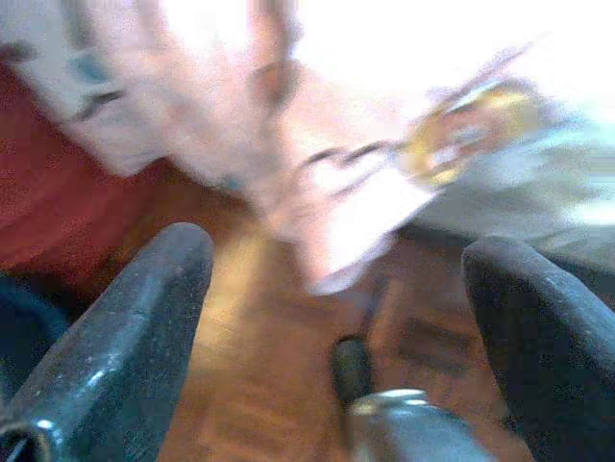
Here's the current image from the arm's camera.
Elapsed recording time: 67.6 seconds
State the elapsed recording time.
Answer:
The elapsed recording time is 67.6 seconds.
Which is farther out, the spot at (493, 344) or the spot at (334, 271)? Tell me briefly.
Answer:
The spot at (334, 271), by depth.
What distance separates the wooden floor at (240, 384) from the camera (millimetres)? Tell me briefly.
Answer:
It's roughly 650 millimeters from the lens.
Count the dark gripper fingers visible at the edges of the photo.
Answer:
Two gripper fingers.
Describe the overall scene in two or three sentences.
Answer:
A gripper reaches into a heavily blurred scene above a brown, wood-like floor. Pale, whitish material with patches of pink and yellow fills much of the top, with a red area at the left. A dark and silvery object sticks up at the bottom, between the gripper's fingers.
